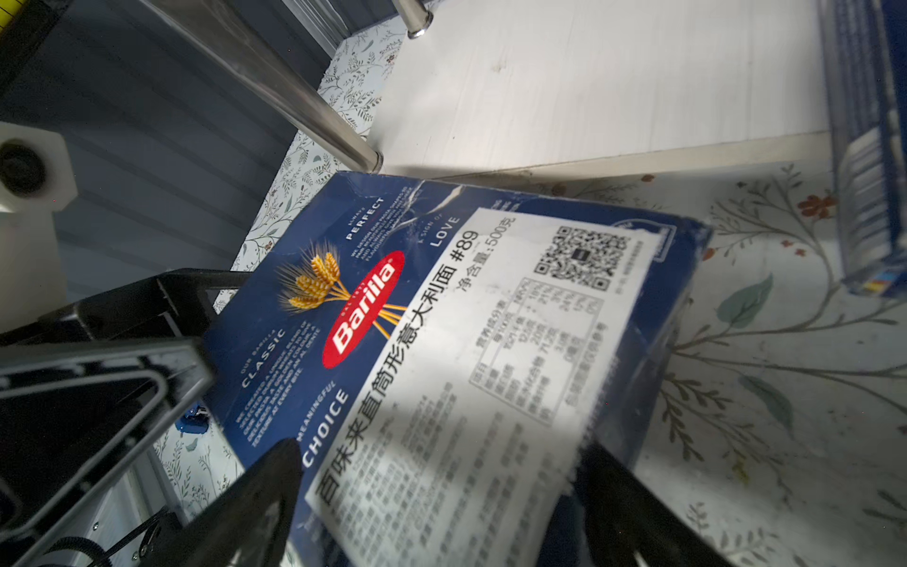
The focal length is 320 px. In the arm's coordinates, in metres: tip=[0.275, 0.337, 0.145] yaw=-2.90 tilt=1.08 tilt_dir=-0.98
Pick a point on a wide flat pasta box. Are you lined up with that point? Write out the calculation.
Wide flat pasta box: pixel (490, 320)
Going straight down, the gripper lands at: (433, 458)
Offset right in the image ≈ 0.021 m
Offset up in the image ≈ 0.037 m
Image right, in the arm's axes = (cos(yaw), sin(yaw)) = (cos(-2.90), sin(-2.90)) = (-0.971, -0.239)
Image up, in the arm's axes = (-sin(yaw), cos(yaw)) = (0.239, -0.971)
Move = offset right × image right + offset up × image up = 0.021 × (-0.971, -0.239) + 0.037 × (0.239, -0.971) = (-0.012, -0.041) m
Target = tip + move = (0.275, 0.337) + (-0.012, -0.041) = (0.263, 0.296) m
Distance to move = √((-0.012)² + (-0.041)²) = 0.043 m
Lined up (within 0.02 m)? 0.043 ≥ 0.02, so no
